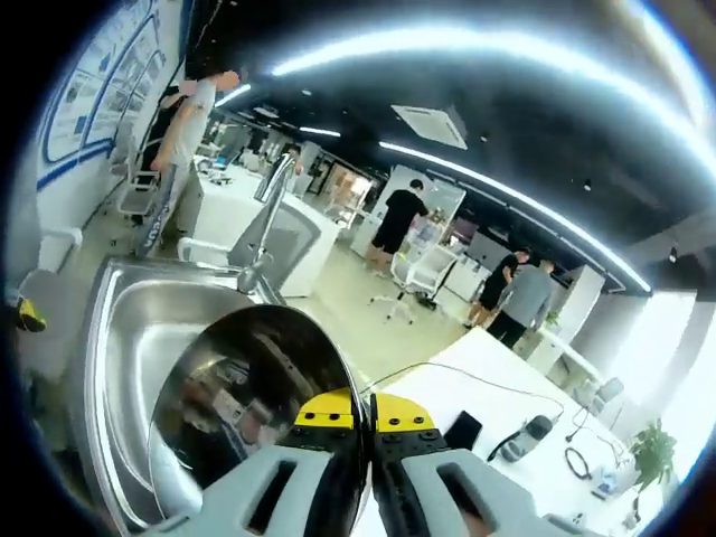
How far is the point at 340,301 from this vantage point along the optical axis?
2.511 m

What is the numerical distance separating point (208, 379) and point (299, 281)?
1.929m

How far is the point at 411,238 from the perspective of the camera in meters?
4.119

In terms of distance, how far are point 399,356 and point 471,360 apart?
1.350 m

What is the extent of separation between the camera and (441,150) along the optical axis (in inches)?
149.58

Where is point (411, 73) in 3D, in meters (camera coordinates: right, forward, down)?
(0.491, 2.013, -2.393)

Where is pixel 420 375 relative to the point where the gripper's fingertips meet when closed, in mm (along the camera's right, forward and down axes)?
(122, 452, 211)

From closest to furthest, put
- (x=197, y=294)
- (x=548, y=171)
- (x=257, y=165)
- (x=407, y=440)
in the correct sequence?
(x=407, y=440) < (x=197, y=294) < (x=548, y=171) < (x=257, y=165)

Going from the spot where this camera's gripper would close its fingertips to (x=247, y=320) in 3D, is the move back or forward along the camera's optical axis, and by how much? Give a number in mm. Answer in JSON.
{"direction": "forward", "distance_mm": 38}

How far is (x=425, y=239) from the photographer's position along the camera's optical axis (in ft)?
13.214

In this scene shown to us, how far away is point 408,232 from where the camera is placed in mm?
4075

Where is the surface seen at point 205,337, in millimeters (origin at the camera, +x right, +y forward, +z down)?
(-145, 167, 55)

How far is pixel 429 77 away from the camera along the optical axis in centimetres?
197.2

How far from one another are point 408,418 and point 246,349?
148 mm

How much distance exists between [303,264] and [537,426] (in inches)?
75.09

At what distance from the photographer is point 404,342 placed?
7.656ft

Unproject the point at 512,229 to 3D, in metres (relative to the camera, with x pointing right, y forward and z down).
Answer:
(3.241, 4.593, -1.021)

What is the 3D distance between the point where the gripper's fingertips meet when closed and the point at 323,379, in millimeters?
47

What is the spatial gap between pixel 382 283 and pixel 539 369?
284.5 centimetres

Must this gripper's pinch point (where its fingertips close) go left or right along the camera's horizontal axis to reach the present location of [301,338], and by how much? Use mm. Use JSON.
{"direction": "left", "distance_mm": 56}

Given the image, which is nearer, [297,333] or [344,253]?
[297,333]

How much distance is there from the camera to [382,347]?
2069mm

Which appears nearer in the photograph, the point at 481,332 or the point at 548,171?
the point at 481,332

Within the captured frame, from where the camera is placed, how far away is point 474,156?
3.363 meters

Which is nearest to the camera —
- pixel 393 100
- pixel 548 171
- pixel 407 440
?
pixel 407 440

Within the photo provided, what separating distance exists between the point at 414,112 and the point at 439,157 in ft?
5.239

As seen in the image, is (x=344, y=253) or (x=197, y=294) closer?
(x=197, y=294)
